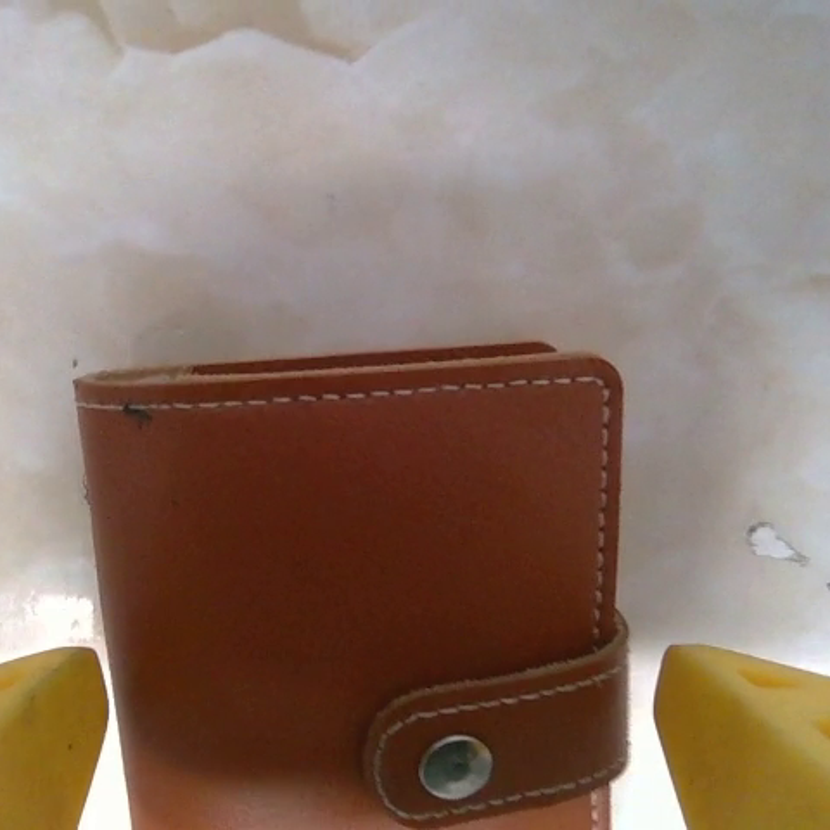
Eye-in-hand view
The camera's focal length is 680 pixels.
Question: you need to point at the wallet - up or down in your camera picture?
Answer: Up

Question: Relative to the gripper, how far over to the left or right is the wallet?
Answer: Left: 3 mm

